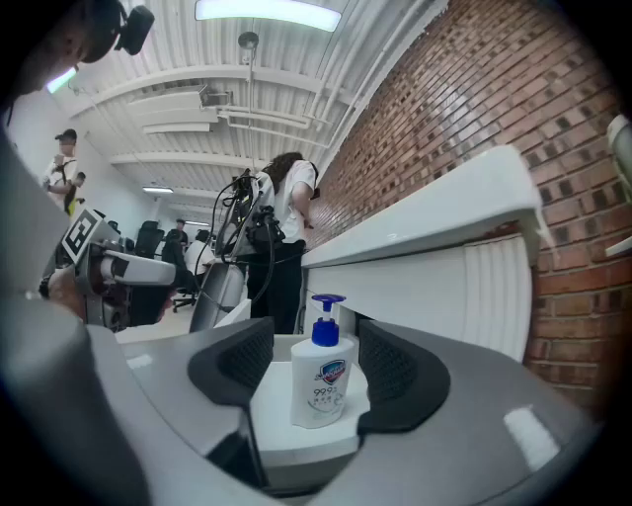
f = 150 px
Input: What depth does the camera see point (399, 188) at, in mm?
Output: Approximately 792 mm.
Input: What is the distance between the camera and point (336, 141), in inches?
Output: Approximately 78.8 in.
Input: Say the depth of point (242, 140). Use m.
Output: Approximately 2.249 m.
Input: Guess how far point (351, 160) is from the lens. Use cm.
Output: Approximately 154.2 cm.
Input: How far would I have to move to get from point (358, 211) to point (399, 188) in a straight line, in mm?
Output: Approximately 499 mm.
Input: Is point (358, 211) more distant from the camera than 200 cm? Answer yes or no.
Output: No.
